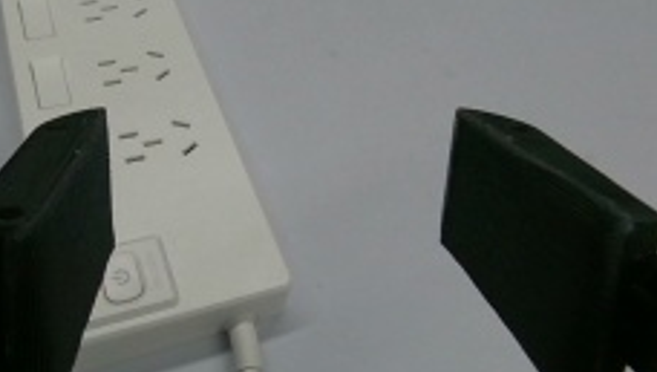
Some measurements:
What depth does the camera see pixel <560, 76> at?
It's about 37 cm away.
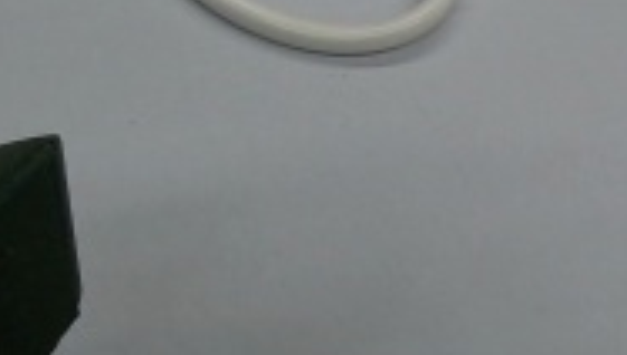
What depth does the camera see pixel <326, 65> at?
It's about 18 cm away.
